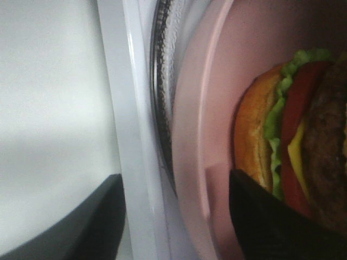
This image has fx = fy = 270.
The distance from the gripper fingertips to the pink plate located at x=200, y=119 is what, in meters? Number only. 0.04
